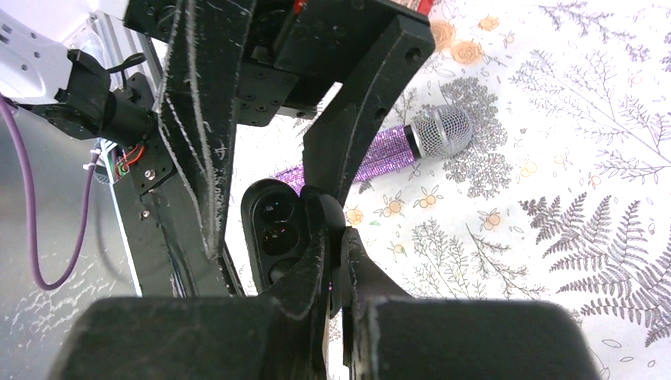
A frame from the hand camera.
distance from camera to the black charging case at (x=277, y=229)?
0.147 meters.
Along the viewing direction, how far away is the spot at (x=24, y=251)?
0.538 meters.
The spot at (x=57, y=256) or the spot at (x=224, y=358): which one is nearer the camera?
The spot at (x=224, y=358).
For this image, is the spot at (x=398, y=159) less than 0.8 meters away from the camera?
Yes.
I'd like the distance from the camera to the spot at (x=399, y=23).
0.145 meters.
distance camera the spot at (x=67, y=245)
0.507 meters.
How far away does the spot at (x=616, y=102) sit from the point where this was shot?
0.306 meters.
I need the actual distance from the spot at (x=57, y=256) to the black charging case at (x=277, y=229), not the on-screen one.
0.544 meters.
